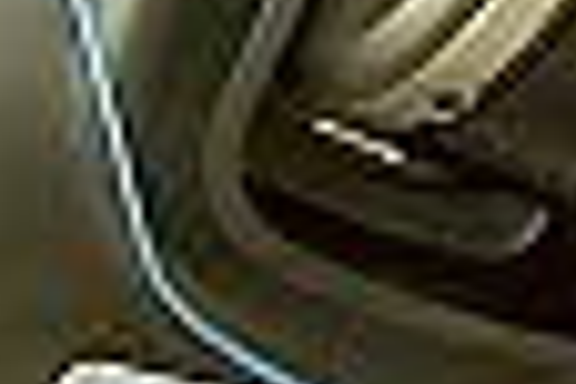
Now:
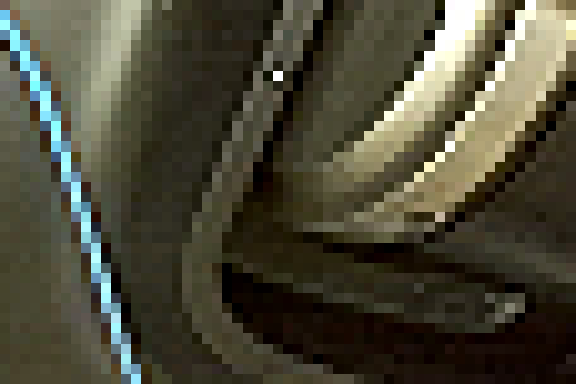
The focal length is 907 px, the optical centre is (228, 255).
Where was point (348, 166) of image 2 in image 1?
[377, 45]
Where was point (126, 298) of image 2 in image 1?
[146, 186]
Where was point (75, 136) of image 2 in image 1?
[102, 17]
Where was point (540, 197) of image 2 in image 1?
[570, 80]
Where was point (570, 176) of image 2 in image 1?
out of view
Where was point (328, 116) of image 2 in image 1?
out of view
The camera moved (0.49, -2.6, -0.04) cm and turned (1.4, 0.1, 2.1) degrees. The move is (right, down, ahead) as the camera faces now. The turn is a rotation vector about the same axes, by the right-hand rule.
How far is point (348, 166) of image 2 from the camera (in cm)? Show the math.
Same point in image 1: (377, 45)
Lens distortion: small
Without the rotation = (377, 45) rotated by (-1.4, -0.1, -2.1) degrees = (367, 63)
Shift in y = 63 - 166 = -103 px
Pixels from centre = 63 - 255 = -192 px
Depth = (focal length · move down - pixels from centre · move ahead) / shift = (907 · (-2.6) - (-192) · (-0.04)) / (-103) = (-2358.2 - 7.68) / (-103) = -2365.88 / (-103) = 23.0 cm
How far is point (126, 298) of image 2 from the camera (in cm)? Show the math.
Same point in image 1: (146, 186)
Lens distortion: small
Without the rotation = (146, 186) rotated by (-1.4, -0.1, -2.1) degrees = (142, 211)
Shift in y = 211 - 298 = -87 px
Pixels from centre = 211 - 255 = -44 px
Depth = (focal length · move down - pixels from centre · move ahead) / shift = (907 · (-2.6) - (-44) · (-0.04)) / (-87) = (-2358.2 - 1.76) / (-87) = -2359.96 / (-87) = 27.1 cm
